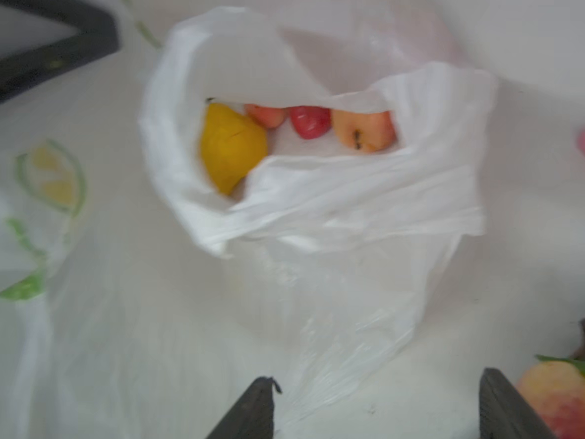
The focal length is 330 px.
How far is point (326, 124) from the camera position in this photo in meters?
0.279

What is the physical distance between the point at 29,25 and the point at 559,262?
0.287 meters

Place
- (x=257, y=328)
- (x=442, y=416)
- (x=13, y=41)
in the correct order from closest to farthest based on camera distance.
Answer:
(x=13, y=41)
(x=442, y=416)
(x=257, y=328)

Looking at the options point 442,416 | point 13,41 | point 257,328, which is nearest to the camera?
point 13,41

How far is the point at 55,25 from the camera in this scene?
14.9cm

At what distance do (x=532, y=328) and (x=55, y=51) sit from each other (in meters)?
0.270

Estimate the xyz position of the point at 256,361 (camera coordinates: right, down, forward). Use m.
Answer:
(-0.022, 0.091, 0.245)

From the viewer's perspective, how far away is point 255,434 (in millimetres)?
84

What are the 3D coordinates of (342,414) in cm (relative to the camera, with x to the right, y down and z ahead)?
(3.2, 11.0, 20.8)

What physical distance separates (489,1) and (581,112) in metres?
0.147

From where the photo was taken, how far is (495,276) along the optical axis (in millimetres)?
197

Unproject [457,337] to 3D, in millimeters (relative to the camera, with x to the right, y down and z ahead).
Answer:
(101, 67, 194)

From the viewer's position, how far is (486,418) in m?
0.081

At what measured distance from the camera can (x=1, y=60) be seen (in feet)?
0.484

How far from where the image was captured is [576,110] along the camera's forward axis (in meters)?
0.212

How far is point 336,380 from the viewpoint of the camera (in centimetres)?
21.6

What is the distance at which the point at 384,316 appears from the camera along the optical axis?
0.713 ft

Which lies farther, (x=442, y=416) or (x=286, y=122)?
(x=286, y=122)

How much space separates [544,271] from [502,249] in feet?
0.084

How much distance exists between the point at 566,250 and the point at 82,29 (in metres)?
0.276

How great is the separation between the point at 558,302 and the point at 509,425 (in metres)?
0.156

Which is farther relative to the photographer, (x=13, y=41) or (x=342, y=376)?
(x=342, y=376)
